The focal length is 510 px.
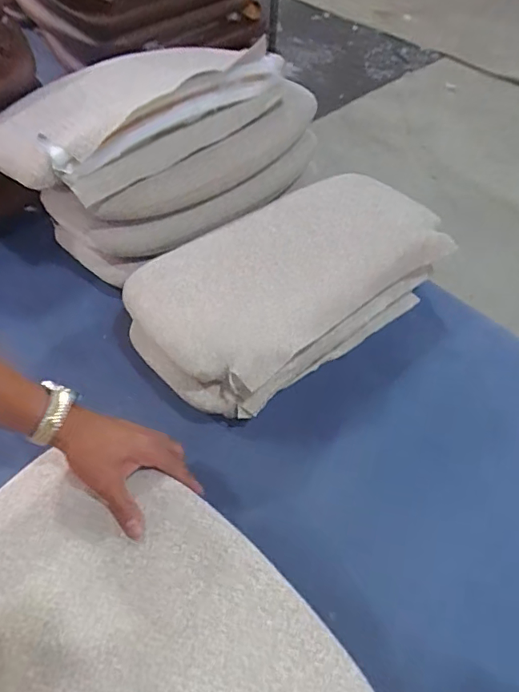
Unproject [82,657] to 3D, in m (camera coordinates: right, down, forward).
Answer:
(-0.147, 0.260, 0.428)

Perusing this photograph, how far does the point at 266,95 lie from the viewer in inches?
31.48

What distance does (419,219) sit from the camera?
2.438 ft

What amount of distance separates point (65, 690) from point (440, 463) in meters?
0.459

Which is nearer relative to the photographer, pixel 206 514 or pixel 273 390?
pixel 206 514

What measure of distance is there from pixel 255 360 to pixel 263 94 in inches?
18.10

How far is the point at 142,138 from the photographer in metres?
0.711

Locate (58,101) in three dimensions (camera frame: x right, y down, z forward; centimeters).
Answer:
(-27.6, -33.7, 70.5)

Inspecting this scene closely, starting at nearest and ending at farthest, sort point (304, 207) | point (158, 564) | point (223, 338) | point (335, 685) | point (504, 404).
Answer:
1. point (335, 685)
2. point (158, 564)
3. point (223, 338)
4. point (504, 404)
5. point (304, 207)

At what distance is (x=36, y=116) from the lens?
69.3cm

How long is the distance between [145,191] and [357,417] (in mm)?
422

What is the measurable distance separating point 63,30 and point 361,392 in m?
0.982

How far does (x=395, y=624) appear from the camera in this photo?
0.521m

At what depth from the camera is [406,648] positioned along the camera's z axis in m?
0.506

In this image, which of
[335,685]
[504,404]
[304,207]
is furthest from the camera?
[304,207]

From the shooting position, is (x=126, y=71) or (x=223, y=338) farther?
(x=126, y=71)

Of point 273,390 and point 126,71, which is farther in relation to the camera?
point 126,71

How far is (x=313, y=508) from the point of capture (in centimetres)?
58.8

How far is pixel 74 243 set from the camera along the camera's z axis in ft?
2.541

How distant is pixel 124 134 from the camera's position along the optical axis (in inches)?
27.89

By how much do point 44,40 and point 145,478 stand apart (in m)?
1.244

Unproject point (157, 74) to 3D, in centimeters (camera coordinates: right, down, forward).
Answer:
(-15.2, -40.5, 76.4)

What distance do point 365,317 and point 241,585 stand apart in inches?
15.44
